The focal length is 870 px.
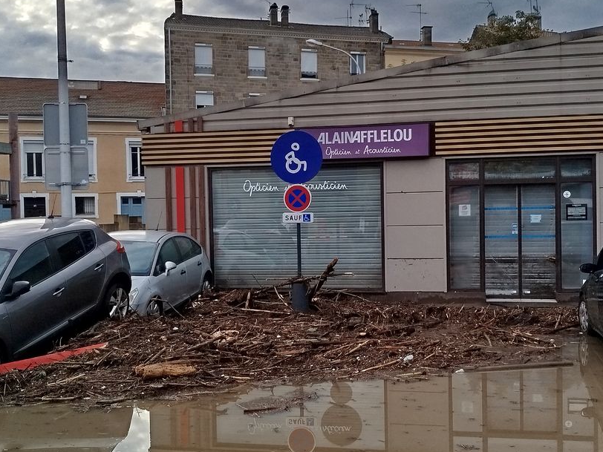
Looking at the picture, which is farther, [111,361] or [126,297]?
[126,297]

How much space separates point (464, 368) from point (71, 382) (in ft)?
13.0

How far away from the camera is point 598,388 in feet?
26.3

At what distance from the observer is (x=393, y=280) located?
14.7 meters

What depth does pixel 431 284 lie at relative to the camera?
14524 millimetres

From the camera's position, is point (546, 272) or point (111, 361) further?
point (546, 272)

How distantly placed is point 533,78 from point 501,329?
5.04m

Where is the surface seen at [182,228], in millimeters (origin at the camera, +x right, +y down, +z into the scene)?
(-2148, 42, 15667)

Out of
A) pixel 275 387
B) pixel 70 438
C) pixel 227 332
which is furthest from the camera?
pixel 227 332

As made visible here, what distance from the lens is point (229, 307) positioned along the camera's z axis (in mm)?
12473

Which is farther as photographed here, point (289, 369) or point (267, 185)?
point (267, 185)

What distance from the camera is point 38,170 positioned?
51643 millimetres

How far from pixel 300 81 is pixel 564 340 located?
43787 millimetres

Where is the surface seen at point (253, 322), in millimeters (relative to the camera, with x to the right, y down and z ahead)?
(-617, 1246, 11167)

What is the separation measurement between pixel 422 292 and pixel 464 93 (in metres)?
3.40

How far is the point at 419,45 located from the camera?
2288 inches

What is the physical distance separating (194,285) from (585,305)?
5.96 m

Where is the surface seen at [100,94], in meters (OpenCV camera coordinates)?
(-12.79, -8.36, 55.62)

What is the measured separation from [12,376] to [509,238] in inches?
349

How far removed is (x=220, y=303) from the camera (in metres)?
12.8

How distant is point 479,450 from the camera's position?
612cm

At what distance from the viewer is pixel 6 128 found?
50975mm

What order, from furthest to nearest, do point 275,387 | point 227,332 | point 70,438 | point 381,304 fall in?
point 381,304
point 227,332
point 275,387
point 70,438
